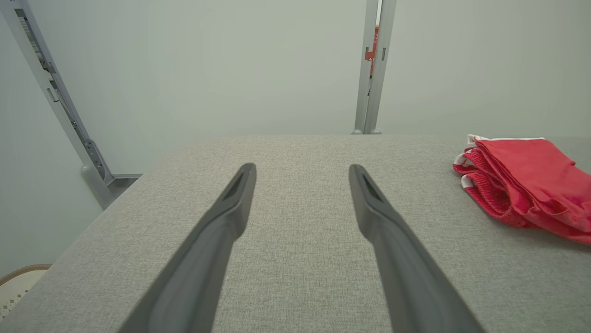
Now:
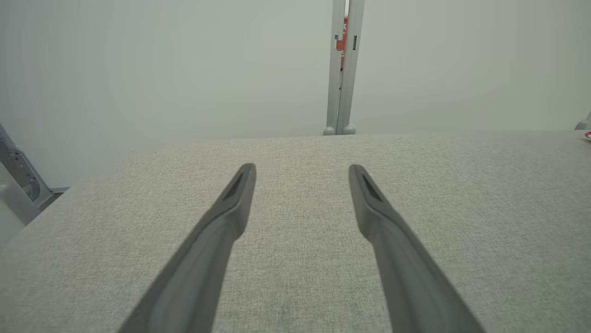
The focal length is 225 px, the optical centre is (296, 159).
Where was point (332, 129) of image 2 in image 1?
[360, 132]
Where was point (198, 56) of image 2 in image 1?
[245, 65]
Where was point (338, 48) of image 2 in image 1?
[367, 58]
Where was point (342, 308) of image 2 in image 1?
[370, 247]
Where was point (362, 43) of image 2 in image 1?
[390, 55]
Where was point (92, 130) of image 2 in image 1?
[151, 126]
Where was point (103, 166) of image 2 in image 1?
[176, 152]
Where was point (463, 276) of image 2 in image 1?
[463, 235]
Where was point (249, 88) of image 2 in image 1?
[286, 93]
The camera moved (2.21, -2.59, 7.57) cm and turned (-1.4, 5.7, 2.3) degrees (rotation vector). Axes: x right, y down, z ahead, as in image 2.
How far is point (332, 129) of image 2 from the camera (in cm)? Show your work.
In image 1: (360, 132)
Lens distortion: small
Without the rotation = (360, 132) rotated by (1.4, -5.7, -2.3) degrees = (335, 125)
Disparity in y = 125 − 129 = -4 px, too small to triangulate
Depth ≈ 72.5 cm
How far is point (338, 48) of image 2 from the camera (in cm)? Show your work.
In image 1: (367, 58)
Lens distortion: small
Without the rotation = (367, 58) rotated by (1.4, -5.7, -2.3) degrees = (340, 52)
Disparity in y = 52 − 48 = 4 px, too small to triangulate
Depth ≈ 59.9 cm
